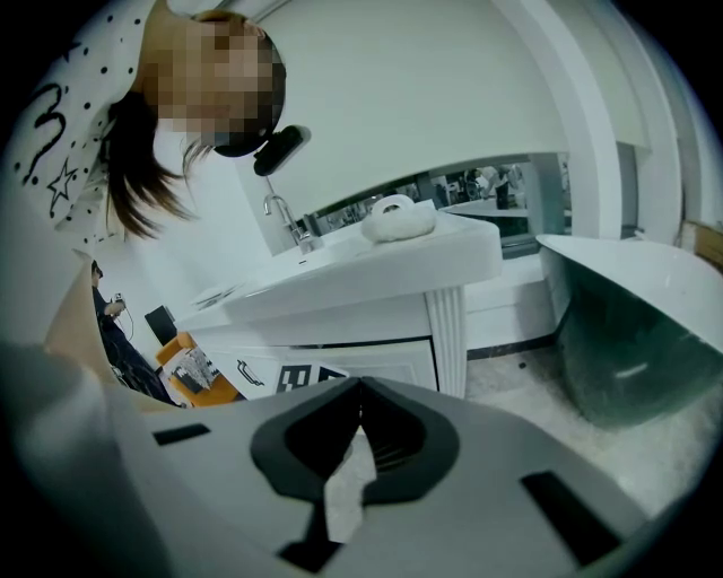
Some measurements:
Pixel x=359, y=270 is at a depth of 16.7 centimetres.
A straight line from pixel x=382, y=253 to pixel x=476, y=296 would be 69.7 centimetres long.
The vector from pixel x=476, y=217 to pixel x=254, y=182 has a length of 155.7 centimetres.
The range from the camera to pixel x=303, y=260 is 66.4 centimetres.
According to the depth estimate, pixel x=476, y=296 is 66.2 centimetres from the camera.
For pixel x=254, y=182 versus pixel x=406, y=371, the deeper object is pixel x=254, y=182.
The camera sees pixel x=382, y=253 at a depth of 15.6 centimetres.
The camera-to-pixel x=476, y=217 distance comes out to 116.0 centimetres.
